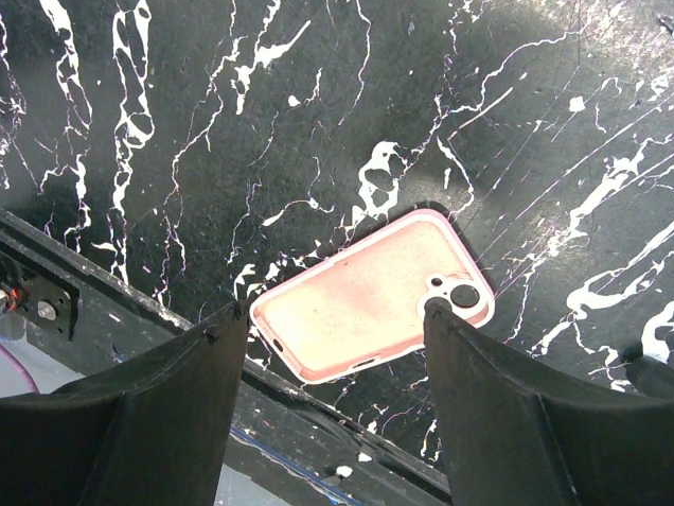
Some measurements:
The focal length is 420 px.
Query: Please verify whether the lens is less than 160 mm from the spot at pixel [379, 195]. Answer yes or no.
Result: no
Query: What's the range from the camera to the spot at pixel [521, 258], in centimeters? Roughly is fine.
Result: approximately 22 cm
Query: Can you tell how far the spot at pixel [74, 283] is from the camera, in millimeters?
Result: approximately 363 mm
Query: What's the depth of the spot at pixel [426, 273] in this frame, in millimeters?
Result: approximately 239 mm
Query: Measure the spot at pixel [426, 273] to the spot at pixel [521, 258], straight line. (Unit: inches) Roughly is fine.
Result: approximately 2 in
